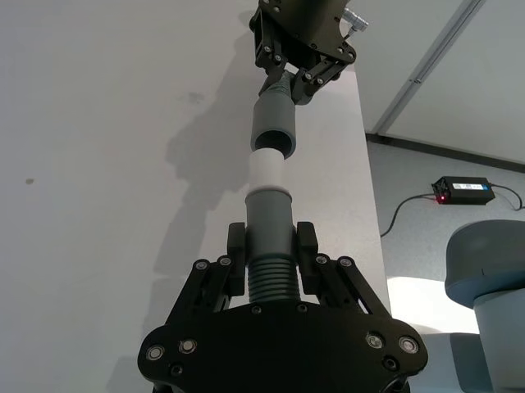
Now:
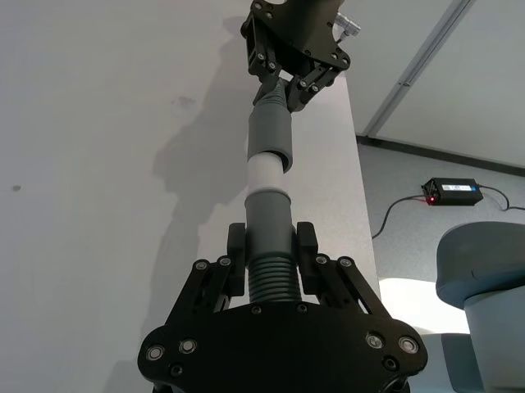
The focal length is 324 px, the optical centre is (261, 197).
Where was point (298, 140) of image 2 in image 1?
[306, 136]
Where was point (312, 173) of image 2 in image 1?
[320, 169]
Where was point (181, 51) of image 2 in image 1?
[191, 47]
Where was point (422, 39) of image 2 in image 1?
[434, 35]
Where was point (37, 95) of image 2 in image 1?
[50, 91]
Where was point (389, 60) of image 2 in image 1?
[400, 57]
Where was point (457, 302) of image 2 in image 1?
[466, 301]
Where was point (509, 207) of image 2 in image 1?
[521, 207]
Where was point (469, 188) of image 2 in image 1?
[481, 187]
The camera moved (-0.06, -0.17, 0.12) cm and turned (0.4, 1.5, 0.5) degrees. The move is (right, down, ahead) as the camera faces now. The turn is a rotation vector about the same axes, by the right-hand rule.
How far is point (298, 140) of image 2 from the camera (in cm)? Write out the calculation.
In image 1: (306, 136)
Lens distortion: small
Corrected for the turn = (306, 136) rotated by (-0.4, -1.5, -0.5) degrees = (297, 138)
Parallax in y = 138 - 140 = -2 px, too small to triangulate
Depth by eye ~ 41.0 cm
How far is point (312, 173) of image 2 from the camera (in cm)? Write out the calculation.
In image 1: (320, 169)
Lens distortion: small
Corrected for the turn = (320, 169) rotated by (-0.4, -1.5, -0.5) degrees = (311, 171)
Parallax in y = 171 - 173 = -2 px, too small to triangulate
Depth by eye ~ 38.3 cm
